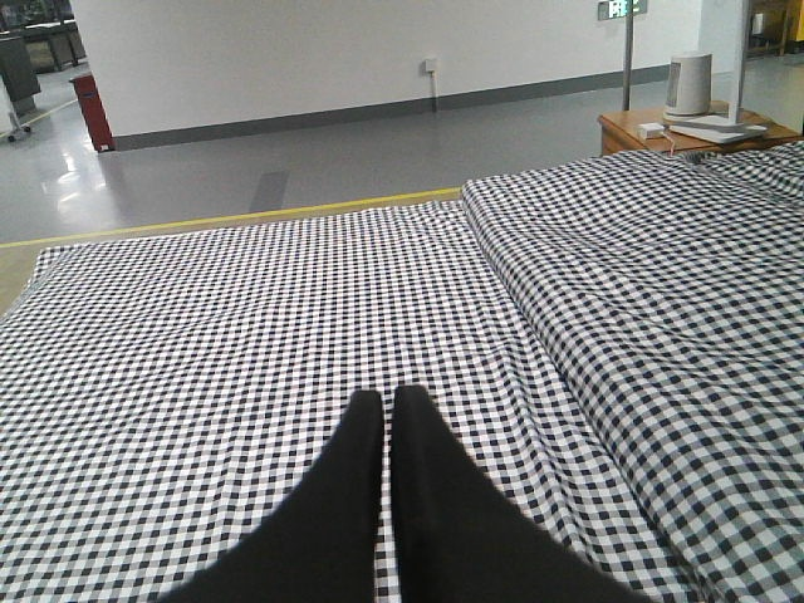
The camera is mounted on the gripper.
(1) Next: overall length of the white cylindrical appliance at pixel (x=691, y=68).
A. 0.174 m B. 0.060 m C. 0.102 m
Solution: A
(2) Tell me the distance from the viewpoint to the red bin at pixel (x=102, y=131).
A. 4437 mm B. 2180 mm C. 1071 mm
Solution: A
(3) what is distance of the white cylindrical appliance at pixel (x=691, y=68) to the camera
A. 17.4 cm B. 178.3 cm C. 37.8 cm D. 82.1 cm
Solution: B
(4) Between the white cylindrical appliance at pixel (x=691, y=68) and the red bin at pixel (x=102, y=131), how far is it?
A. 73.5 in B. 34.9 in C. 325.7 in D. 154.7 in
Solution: D
